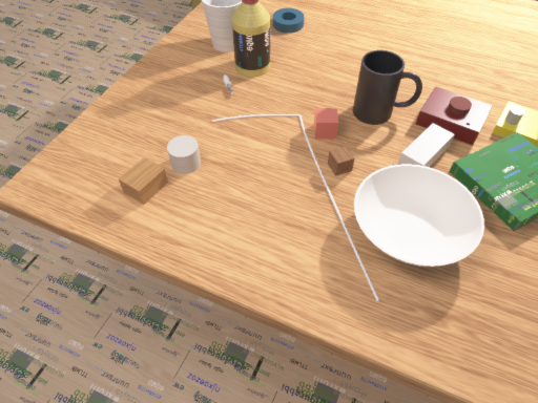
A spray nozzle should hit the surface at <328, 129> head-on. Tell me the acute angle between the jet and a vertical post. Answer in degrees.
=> roughly 90 deg
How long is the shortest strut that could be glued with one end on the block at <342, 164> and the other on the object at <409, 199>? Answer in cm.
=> roughly 4.7 cm
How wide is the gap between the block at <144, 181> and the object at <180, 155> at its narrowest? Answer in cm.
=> roughly 2.3 cm
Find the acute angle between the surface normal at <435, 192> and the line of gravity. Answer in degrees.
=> roughly 44 deg
